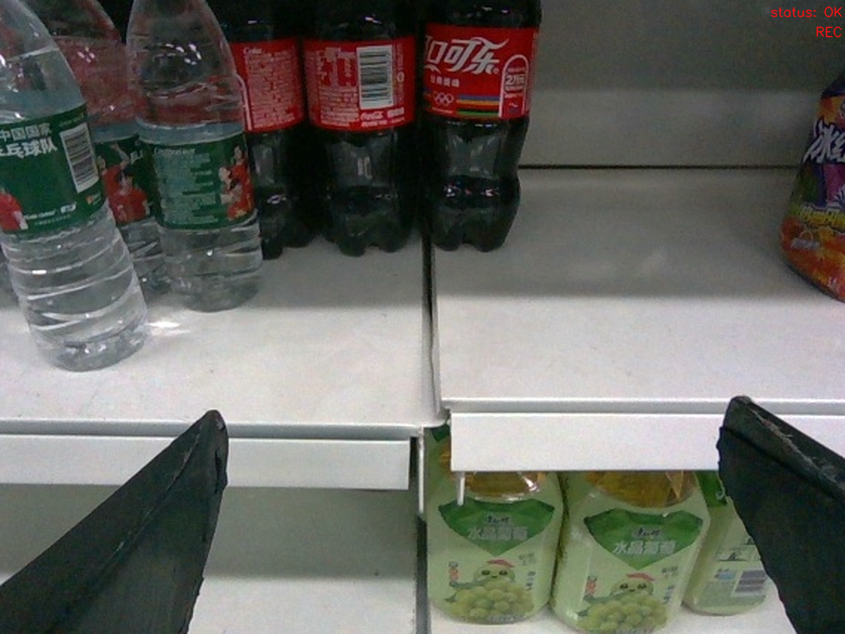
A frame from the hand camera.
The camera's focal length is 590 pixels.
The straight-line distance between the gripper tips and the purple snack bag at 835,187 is 395 mm.
